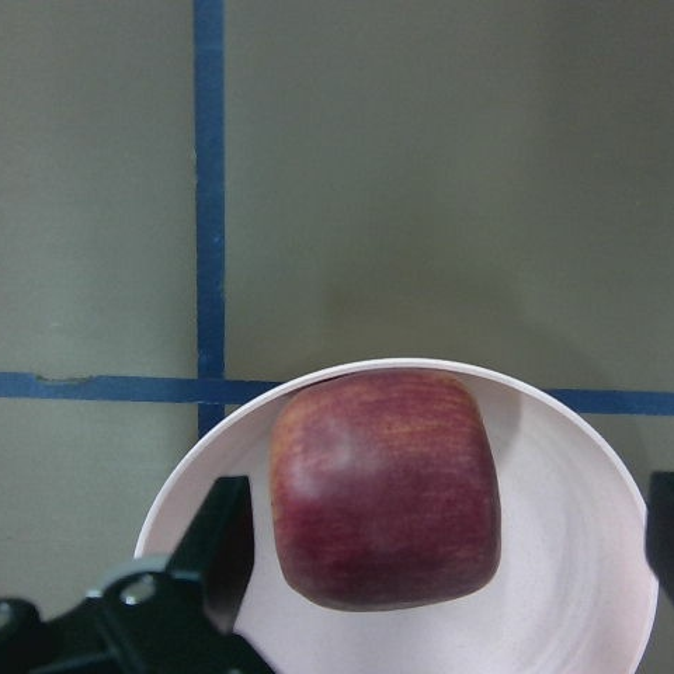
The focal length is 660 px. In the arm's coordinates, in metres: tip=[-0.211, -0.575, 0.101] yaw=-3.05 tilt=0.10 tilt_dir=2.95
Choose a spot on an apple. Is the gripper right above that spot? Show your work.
Apple: at (386, 506)
Going straight down, the gripper lands at: (435, 455)
Offset right in the image ≈ -0.014 m
Offset up in the image ≈ -0.013 m
Image right, in the arm's axes = (cos(yaw), sin(yaw)) = (cos(-3.05), sin(-3.05)) = (-0.996, -0.091)
Image up, in the arm's axes = (-sin(yaw), cos(yaw)) = (0.091, -0.996)
Move = offset right × image right + offset up × image up = -0.014 × (-0.996, -0.091) + (-0.013) × (0.091, -0.996) = (0.013, 0.014) m
Goal = tip + move = (-0.211, -0.575) + (0.013, 0.014) = (-0.198, -0.561) m
Distance to move = √(0.013² + 0.014²) = 0.019 m
Lined up (within 0.02 m)? 0.019 < 0.02, so yes
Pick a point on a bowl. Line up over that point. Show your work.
Bowl: at (567, 603)
Going straight down, the gripper lands at: (435, 455)
Offset right in the image ≈ 0.063 m
Offset up in the image ≈ -0.099 m
Image right, in the arm's axes = (cos(yaw), sin(yaw)) = (cos(-3.05), sin(-3.05)) = (-0.996, -0.091)
Image up, in the arm's axes = (-sin(yaw), cos(yaw)) = (0.091, -0.996)
Move = offset right × image right + offset up × image up = 0.063 × (-0.996, -0.091) + (-0.099) × (0.091, -0.996) = (-0.072, 0.093) m
Goal = tip + move = (-0.211, -0.575) + (-0.072, 0.093) = (-0.283, -0.482) m
Distance to move = √((-0.072)² + 0.093²) = 0.118 m
Lined up to begin with (within 0.02 m)? 0.118 ≥ 0.02, so no
